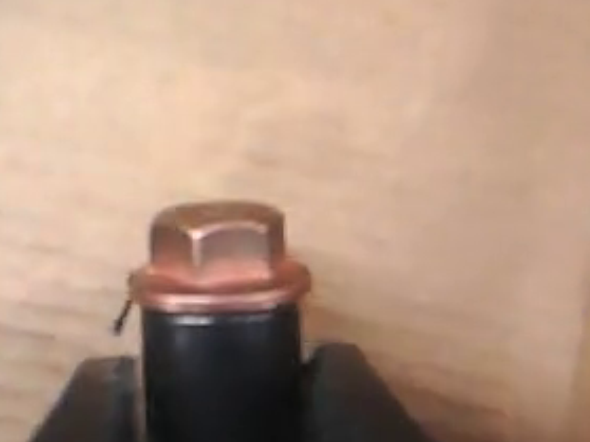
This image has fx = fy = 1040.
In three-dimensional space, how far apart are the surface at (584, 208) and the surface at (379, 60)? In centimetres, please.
Around 3.5 cm.
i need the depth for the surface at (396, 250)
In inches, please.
Somewhere near 5.6 in.
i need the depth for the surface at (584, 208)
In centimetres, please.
Around 14.9 cm.
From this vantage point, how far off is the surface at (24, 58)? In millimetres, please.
Around 138 mm.
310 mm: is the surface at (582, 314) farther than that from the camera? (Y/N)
N
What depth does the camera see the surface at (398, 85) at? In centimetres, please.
14.6 cm.
